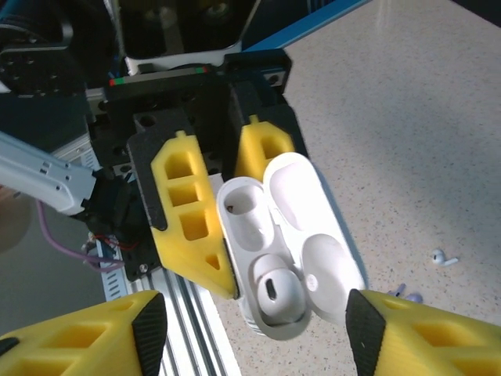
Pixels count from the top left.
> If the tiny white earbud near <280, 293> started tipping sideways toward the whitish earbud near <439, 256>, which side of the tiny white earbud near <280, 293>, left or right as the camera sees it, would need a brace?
right
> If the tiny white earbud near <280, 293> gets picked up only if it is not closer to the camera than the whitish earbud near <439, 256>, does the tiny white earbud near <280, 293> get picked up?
no
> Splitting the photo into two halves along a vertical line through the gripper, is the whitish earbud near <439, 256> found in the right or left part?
right
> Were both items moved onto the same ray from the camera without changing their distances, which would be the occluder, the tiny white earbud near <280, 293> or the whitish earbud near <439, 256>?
the tiny white earbud
